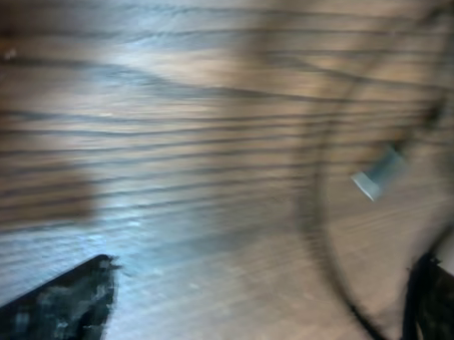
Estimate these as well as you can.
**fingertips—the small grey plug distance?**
10.7 centimetres.

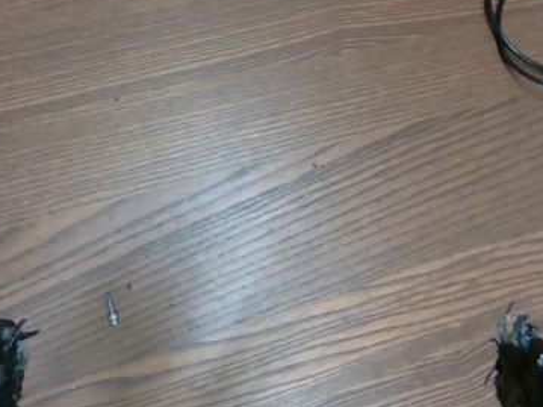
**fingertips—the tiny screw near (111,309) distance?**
29.5 centimetres.

